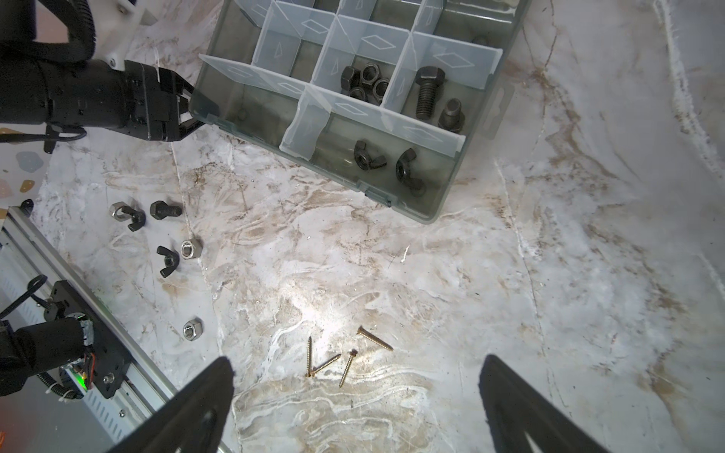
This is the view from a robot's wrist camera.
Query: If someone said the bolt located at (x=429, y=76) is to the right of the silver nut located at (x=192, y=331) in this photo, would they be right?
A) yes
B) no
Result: A) yes
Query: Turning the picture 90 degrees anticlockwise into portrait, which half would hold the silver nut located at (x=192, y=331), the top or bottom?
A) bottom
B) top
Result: A) bottom
